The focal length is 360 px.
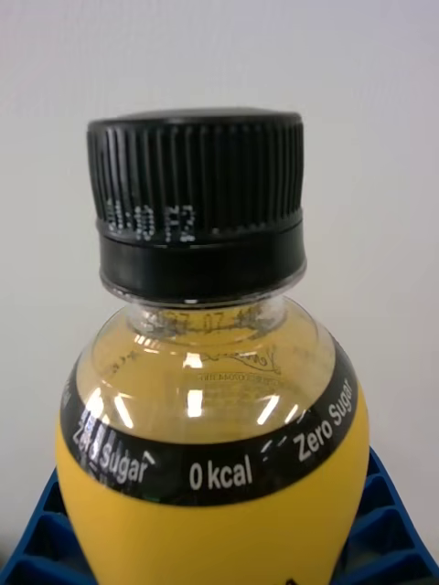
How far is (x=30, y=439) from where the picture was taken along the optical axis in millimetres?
247
